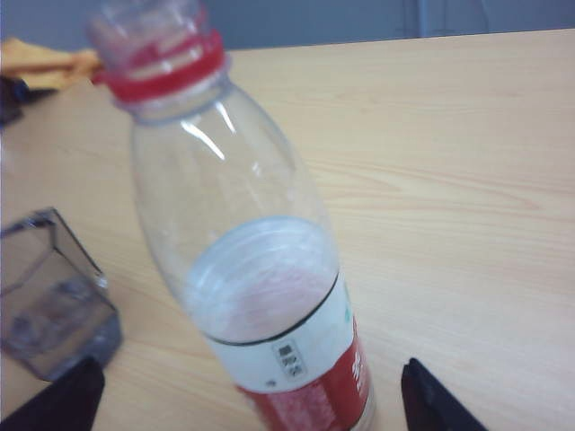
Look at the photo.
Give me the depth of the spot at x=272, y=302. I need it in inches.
about 5.3 inches
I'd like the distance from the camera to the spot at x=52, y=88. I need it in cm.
about 92.2 centimeters
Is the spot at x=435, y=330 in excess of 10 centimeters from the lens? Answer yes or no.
yes
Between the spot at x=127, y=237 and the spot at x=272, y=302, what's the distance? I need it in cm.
about 33.9 centimeters
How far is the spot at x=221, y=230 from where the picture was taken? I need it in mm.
about 126 millimeters
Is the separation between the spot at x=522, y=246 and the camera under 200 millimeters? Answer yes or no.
no
